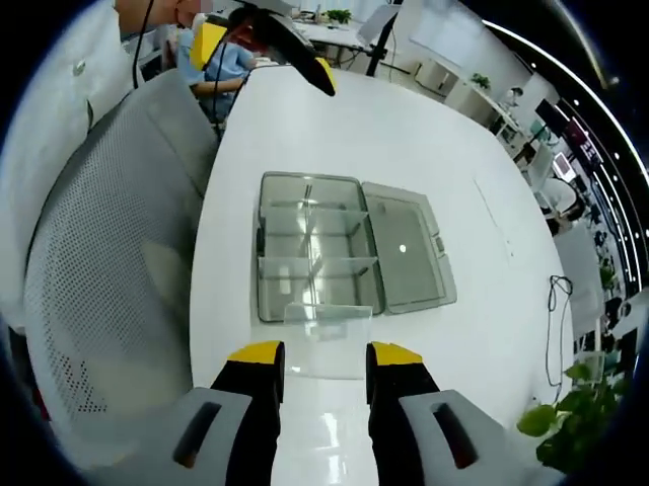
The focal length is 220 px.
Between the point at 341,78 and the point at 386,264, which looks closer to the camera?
the point at 386,264

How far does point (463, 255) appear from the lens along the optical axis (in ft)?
1.003

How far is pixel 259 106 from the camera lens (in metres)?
0.358

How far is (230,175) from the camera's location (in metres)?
0.269

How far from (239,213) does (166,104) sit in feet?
0.637

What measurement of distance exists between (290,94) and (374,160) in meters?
0.271

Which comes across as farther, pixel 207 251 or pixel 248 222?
pixel 248 222

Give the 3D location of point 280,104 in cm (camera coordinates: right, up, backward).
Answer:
(-9.4, 30.3, -37.5)

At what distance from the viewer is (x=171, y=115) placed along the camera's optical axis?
19.3 centimetres

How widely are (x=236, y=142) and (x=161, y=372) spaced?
1.103 ft

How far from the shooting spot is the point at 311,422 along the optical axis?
0.542 ft

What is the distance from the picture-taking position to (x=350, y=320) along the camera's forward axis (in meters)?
0.188

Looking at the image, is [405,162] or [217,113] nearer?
[405,162]

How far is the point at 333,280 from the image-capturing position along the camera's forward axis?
0.237 m

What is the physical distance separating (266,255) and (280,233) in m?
0.033

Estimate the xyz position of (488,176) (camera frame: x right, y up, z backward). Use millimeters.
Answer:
(485, 211, -475)

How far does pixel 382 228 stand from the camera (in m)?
0.252
